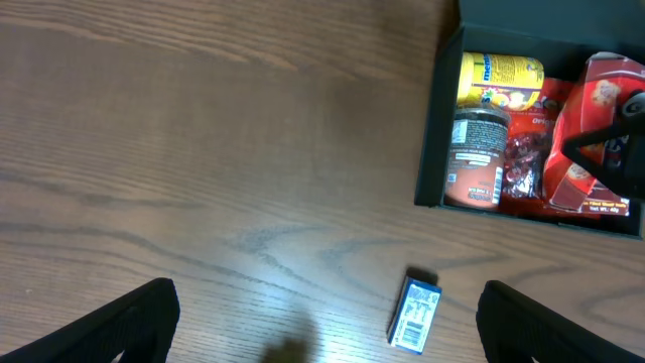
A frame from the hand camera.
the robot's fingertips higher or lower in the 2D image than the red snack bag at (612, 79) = lower
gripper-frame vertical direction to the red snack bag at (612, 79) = up
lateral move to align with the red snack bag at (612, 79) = right 26.4 cm
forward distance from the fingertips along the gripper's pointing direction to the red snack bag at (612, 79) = 23.8 cm
